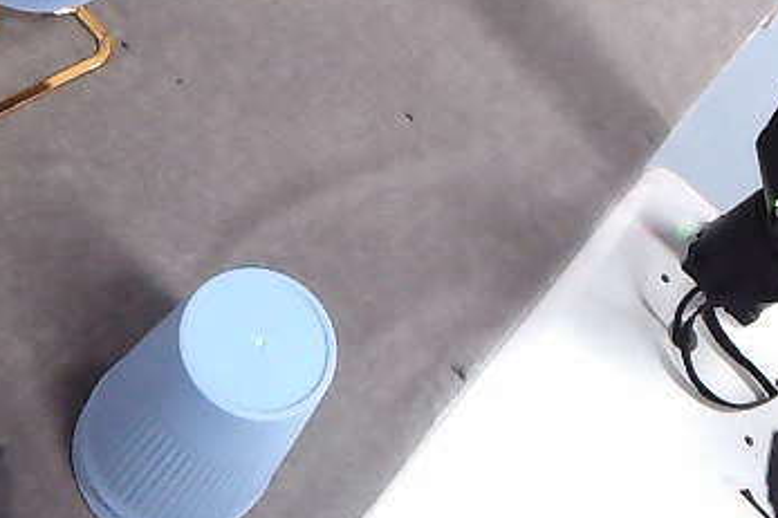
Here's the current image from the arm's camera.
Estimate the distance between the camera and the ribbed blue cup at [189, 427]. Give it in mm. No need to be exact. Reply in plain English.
The camera sees the ribbed blue cup at [189, 427] at a depth of 351 mm.
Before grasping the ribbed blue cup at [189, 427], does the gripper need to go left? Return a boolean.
true
